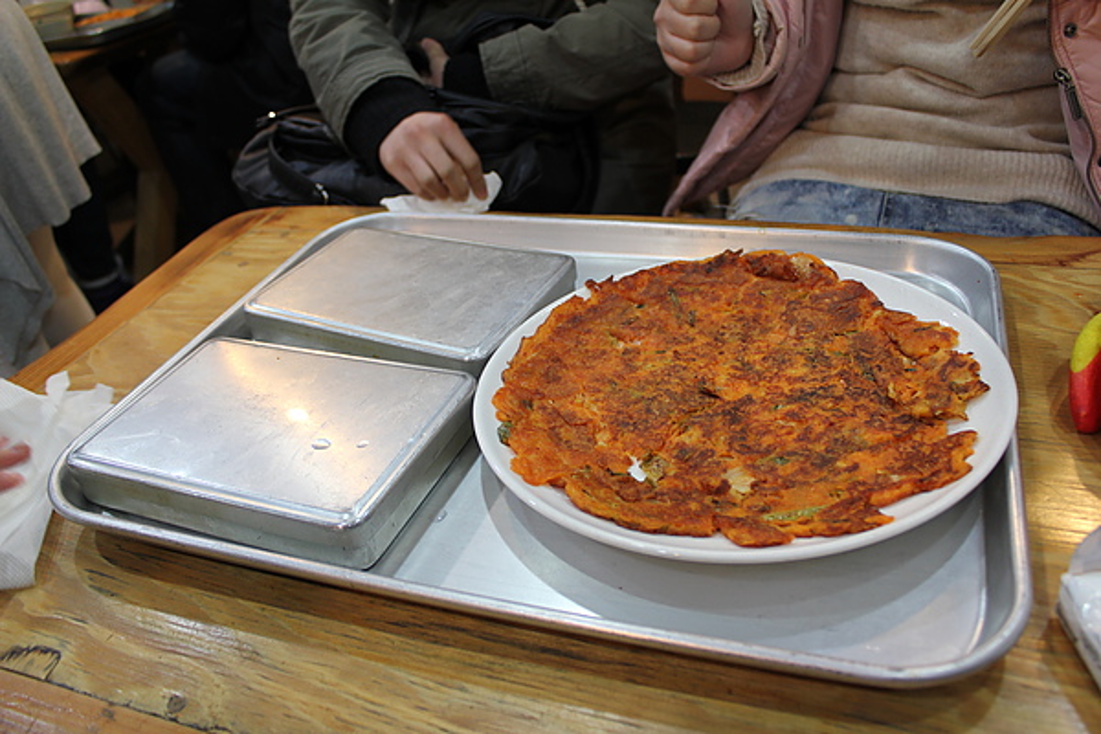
[request] Which of these two is the bigger thing: the aluminum lunch box at [281, 448], the white ceramic plate?
[reply] the white ceramic plate
[request] How far is the crumpled tissue at [446, 204] away from the large metal serving tray at [681, 602] in centimetres?
[reply] 52.6 cm
[request] Which lies at the greater depth: the crumpled tissue at [446, 204] or the aluminum lunch box at [281, 448]?
[reply] the crumpled tissue
[request] Compare the depth of the black handbag and the large metal serving tray at [681, 602]. Which is farther?
[reply] the black handbag
[request] Let me know the length of the large metal serving tray at [681, 602]. In centimetres, please.
[reply] 45.0 cm
[request] how long is the kimchi pancake
In centimetres, please.
[reply] 25.9 cm
[request] How far off is the white ceramic plate from whoever took this picture in centimetres?
[reply] 50.0 cm
